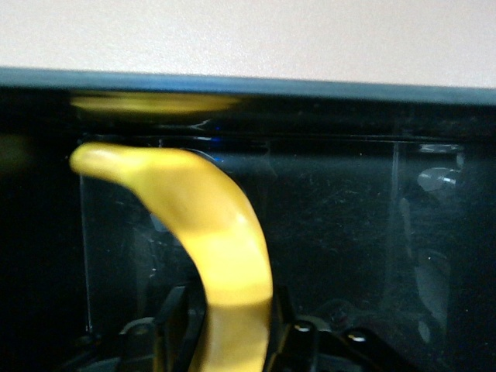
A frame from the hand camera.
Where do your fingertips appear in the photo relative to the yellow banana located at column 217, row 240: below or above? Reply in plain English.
The fingertips appear below the yellow banana located at column 217, row 240 in the photo.

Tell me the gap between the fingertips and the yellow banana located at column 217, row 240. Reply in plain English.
Distance from the claw tips to the yellow banana located at column 217, row 240 is estimated at 4.9 centimeters.

